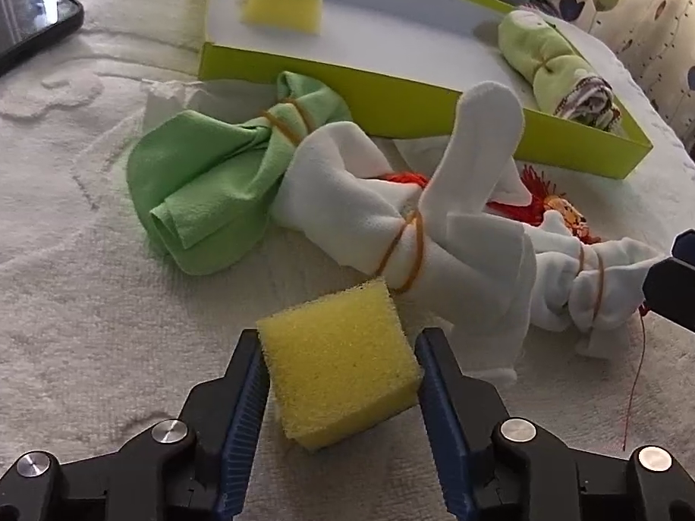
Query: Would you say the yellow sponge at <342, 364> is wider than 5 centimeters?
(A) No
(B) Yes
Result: A
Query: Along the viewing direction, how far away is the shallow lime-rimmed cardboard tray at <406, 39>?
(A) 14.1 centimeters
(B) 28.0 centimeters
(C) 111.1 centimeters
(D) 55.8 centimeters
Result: B
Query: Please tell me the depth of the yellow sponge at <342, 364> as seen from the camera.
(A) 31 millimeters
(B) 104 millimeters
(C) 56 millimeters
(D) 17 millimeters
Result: B
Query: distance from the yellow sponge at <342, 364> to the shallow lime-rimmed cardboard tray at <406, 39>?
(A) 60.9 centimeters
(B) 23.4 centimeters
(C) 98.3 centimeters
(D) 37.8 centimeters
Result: B
